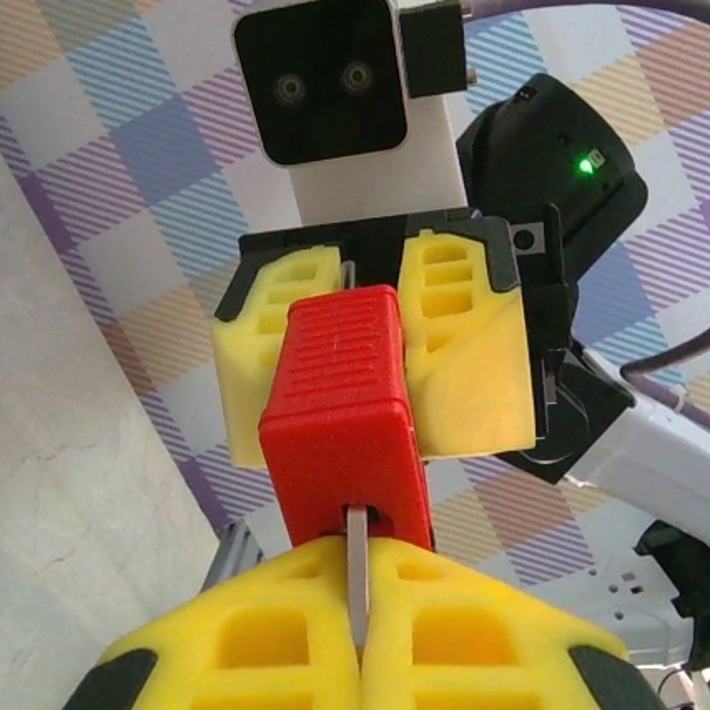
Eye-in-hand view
### How much jaw opening does the lock require? No need to be exact.
20mm

### Estimate depth: the lock. No need to be exact.
86mm

### What depth would a depth sensor at the camera report for the key? No need to be exact.
82mm

### What is the direct line distance between the key at (356, 547) and the lock at (336, 413)? No need to be exact.
17mm

